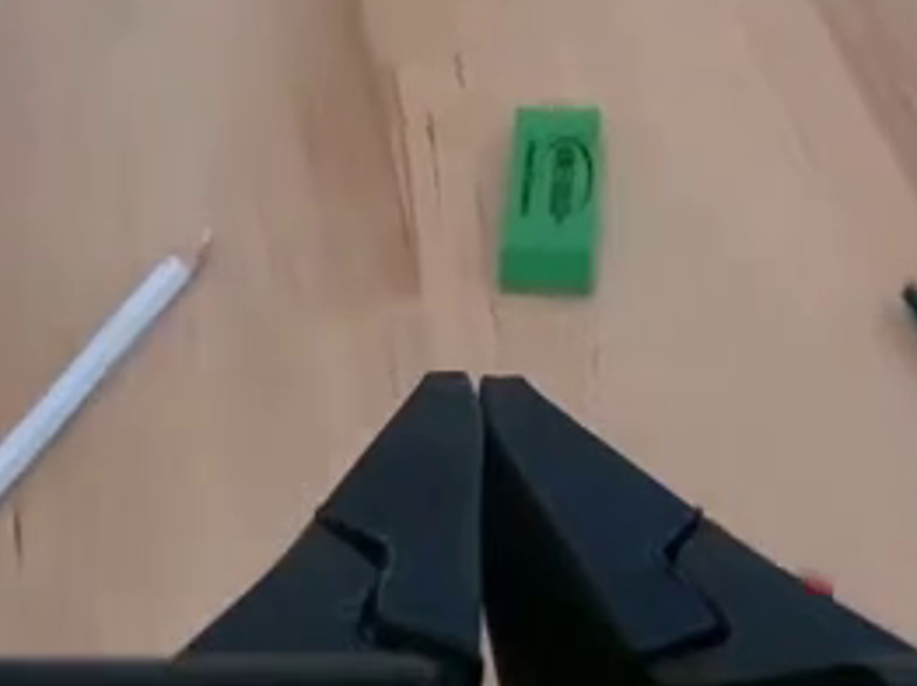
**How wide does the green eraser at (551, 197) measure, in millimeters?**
21 mm

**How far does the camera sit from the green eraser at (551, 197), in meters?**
0.251 m

